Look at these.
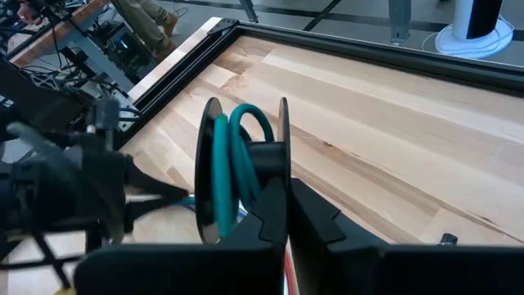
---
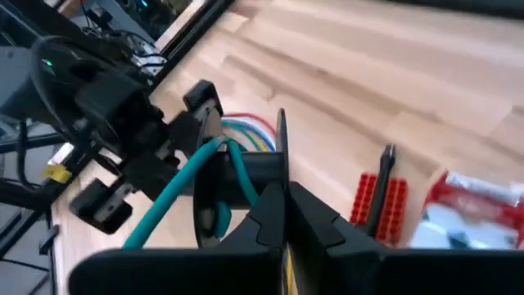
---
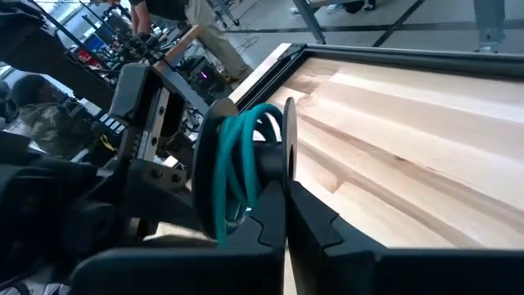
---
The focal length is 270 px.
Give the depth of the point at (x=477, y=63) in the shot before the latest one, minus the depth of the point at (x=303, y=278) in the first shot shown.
0.211m.
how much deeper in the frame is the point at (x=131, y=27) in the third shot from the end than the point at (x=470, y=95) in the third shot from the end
Roughly 1.839m.
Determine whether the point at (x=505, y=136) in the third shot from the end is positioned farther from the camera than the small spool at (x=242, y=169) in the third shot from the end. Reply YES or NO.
YES.
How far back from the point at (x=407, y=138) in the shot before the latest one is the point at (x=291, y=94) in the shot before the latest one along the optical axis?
Roughly 0.117m.
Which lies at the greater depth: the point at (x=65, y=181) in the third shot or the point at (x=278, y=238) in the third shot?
The point at (x=65, y=181) in the third shot.
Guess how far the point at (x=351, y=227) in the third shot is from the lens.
Roughly 0.067m.
